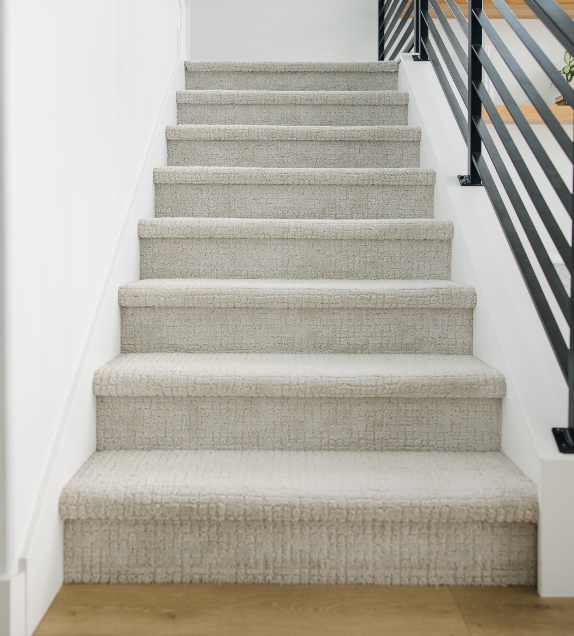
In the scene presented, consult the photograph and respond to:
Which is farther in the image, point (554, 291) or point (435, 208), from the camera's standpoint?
point (435, 208)

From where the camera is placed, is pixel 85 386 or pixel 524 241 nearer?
pixel 85 386

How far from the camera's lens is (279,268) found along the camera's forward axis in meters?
1.31

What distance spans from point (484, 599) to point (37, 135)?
108cm

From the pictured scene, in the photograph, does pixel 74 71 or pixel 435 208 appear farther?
pixel 435 208

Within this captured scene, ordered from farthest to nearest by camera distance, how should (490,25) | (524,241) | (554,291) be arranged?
(524,241), (490,25), (554,291)

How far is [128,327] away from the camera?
114 cm

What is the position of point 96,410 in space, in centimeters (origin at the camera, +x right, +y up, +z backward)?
(-41, -20, -98)

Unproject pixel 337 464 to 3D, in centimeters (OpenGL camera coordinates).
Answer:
(10, -29, -92)

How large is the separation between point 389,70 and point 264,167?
2.73 ft

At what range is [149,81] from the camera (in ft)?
4.95

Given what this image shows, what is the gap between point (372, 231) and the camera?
1.29 meters

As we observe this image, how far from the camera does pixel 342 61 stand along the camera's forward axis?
9.97ft

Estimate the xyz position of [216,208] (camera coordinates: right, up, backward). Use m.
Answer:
(-0.23, 0.36, -1.49)

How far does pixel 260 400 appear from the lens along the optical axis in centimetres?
98

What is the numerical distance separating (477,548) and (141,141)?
1.36m

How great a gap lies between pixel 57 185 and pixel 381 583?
3.02ft

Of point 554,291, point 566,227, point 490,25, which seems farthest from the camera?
point 566,227

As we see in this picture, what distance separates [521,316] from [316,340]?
47 centimetres

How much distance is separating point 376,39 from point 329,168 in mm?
2007

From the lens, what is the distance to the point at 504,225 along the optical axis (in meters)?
1.09

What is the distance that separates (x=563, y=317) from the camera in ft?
3.94

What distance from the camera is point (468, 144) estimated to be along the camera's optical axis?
1.31m
